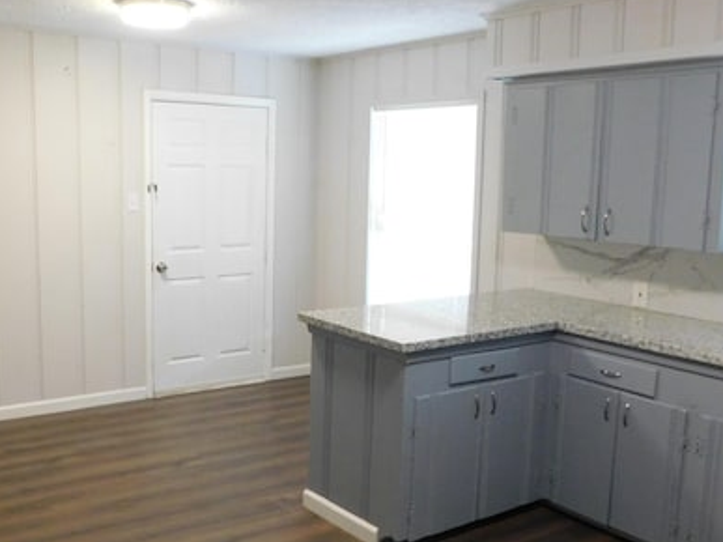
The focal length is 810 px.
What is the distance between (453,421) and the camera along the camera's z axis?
344 centimetres

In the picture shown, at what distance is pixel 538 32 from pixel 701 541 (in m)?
2.46

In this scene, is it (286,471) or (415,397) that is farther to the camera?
(286,471)

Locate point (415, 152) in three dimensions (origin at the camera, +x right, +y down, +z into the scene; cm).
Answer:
(36, -80, 556)

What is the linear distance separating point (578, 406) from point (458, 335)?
2.34 ft

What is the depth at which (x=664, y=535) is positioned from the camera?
11.1 ft

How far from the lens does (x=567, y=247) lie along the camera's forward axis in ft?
14.2

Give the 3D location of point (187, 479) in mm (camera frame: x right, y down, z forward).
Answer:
(-885, 1063, 4062)

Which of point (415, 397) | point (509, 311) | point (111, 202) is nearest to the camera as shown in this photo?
point (415, 397)

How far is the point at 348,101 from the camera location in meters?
5.87

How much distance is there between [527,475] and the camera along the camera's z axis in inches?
149

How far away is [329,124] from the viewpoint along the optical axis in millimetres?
6057

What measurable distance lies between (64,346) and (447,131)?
283cm

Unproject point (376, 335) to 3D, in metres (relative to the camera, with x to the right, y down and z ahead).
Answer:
(0.06, 0.26, 3.30)

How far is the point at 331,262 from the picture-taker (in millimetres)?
6166

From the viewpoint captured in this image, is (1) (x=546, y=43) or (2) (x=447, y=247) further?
(2) (x=447, y=247)

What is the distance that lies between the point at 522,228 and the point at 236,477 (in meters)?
1.92

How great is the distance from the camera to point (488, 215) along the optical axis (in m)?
4.66

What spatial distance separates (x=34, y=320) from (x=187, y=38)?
2.03 meters

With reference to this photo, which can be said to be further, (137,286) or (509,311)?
(137,286)

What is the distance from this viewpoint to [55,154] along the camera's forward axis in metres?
4.91

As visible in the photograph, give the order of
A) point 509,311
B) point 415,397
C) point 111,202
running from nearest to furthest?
point 415,397, point 509,311, point 111,202

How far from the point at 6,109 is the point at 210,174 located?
1427 mm
